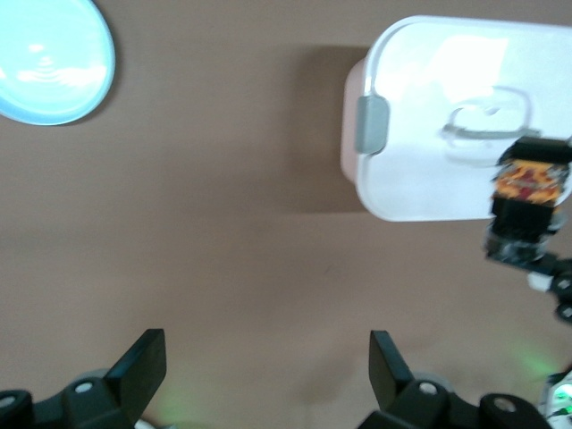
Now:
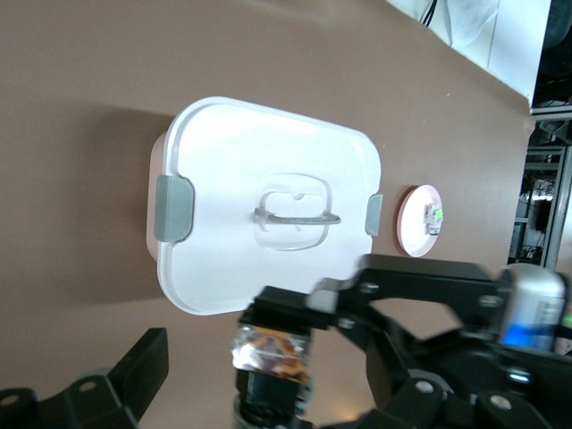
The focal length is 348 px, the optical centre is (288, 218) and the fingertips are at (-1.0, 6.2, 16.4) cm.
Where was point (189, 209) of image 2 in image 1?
[385, 125]
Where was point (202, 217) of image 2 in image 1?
[395, 133]
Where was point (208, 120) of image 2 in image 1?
[404, 40]
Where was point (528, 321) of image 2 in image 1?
out of view
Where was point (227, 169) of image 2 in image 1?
[419, 87]
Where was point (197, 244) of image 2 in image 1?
[390, 157]
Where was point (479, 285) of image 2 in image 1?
out of view
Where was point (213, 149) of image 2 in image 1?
[407, 68]
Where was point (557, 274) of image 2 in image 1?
out of view
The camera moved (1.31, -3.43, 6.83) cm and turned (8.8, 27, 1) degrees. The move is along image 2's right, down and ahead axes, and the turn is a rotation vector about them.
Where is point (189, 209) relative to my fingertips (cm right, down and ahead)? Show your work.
Match in image 1: (385, 125)
Lens distortion: small
Without the rotation = (385, 125) rotated by (-8.8, -27, -1) degrees = (216, 182)
Shift in x = 216 - 189 = 27 px
Pixels from centre = 216 - 288 = -72 px
Depth = (focal length * move right - pixels from centre * move ahead) / shift = (348 * 1.31 - (-72) * 6.83) / 27 = (455.88 - (-491.76)) / 27 = 947.64 / 27 = 35.1 cm
Right of the camera = (x - centre x) * depth / focal length = (189 - 288) * 35.1 / 348 = -10.0 cm
Down from the camera = (y - centre y) * depth / focal length = (209 - 218) * 35.1 / 348 = -0.9 cm
Offset = (right, down, depth) - fingertips = (-10.0, -0.9, 35.1) - (-1.0, 6.2, 16.4) = (-9.0, -7.1, 18.7) cm
Between the fingers? no
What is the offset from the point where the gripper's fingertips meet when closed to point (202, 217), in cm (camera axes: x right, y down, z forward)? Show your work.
Match in image 1: (395, 133)
Lens distortion: small
Without the rotation = (395, 133) rotated by (-8.8, -27, -1) degrees = (225, 190)
Shift in y = 190 - 217 = -27 px
Pixels from centre = 190 - 218 = -28 px
Depth = (focal length * move down - pixels from centre * move ahead) / shift = (348 * (-3.43) - (-28) * 6.83) / (-27) = (-1193.64 - (-191.24)) / (-27) = -1002.4 / (-27) = 37.1 cm
Right of the camera = (x - centre x) * depth / focal length = (202 - 288) * 37.1 / 348 = -9.2 cm
Down from the camera = (y - centre y) * depth / focal length = (217 - 218) * 37.1 / 348 = -0.1 cm
Offset = (right, down, depth) - fingertips = (-9.2, -0.1, 37.1) - (-1.0, 6.2, 16.4) = (-8.2, -6.3, 20.7) cm
Between the fingers? no
